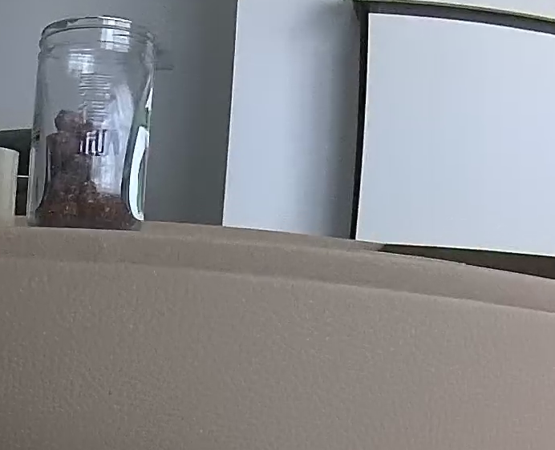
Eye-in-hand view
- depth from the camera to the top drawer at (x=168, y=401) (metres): 0.17
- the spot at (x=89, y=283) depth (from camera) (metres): 0.17
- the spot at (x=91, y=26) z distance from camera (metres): 0.27
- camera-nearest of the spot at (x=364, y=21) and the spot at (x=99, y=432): spot at (x=99, y=432)
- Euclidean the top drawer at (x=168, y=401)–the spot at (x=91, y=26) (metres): 0.19
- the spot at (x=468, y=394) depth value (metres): 0.19
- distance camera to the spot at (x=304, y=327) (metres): 0.18
